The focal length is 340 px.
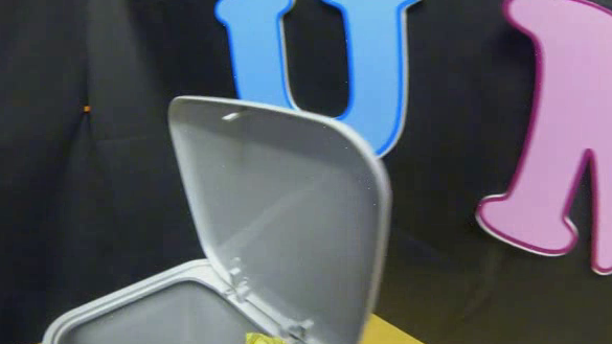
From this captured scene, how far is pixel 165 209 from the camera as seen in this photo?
72.8 cm

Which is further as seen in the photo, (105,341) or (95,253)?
(95,253)

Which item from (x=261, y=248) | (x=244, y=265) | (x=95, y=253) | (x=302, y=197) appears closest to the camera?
(x=302, y=197)

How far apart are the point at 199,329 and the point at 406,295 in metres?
0.327

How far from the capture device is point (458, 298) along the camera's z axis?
405 mm

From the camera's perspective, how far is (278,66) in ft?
1.529

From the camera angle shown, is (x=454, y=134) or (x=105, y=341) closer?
(x=105, y=341)

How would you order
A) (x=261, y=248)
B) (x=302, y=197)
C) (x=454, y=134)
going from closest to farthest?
(x=302, y=197) < (x=261, y=248) < (x=454, y=134)

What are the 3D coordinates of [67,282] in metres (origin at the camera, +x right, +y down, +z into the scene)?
(-0.722, 0.359, 0.766)

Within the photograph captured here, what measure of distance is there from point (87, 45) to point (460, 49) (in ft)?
2.409

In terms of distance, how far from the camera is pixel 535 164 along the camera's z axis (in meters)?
0.277

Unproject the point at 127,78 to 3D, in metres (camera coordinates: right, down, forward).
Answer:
(-0.392, -0.261, 0.659)

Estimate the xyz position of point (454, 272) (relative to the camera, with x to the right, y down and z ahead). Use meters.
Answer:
(0.204, 0.141, 0.396)

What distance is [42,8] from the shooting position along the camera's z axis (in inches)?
16.54

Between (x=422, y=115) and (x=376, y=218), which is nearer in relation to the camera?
(x=376, y=218)

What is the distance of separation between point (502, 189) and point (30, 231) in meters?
1.029

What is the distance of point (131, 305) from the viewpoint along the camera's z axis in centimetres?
26.3

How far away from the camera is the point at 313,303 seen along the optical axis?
217 mm

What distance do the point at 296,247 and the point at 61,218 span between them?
2.556 ft

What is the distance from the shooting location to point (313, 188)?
0.573 ft

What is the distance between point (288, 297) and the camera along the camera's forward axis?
0.787 ft

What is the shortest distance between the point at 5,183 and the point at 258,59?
0.703 metres

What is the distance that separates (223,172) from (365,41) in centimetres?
25.4
